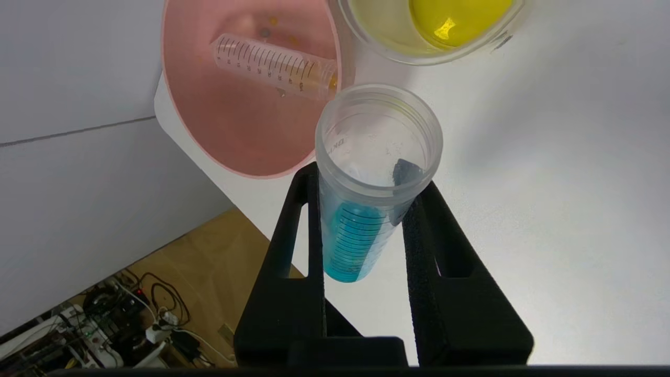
<question>What's the z-distance of the emptied graduated tube located at x=278, y=65 from the camera?</question>
<answer>237 mm.</answer>
<question>I need to know which of the spot at x=203, y=296 and the bowl located at x=209, y=131 is farther from the camera.</question>
<answer>The spot at x=203, y=296.</answer>
<question>Estimate depth: the spot at x=84, y=311.</question>
<answer>2187 mm.</answer>
<question>The bowl located at x=209, y=131 to the emptied graduated tube located at x=278, y=65, how far?</question>
<answer>79 mm.</answer>
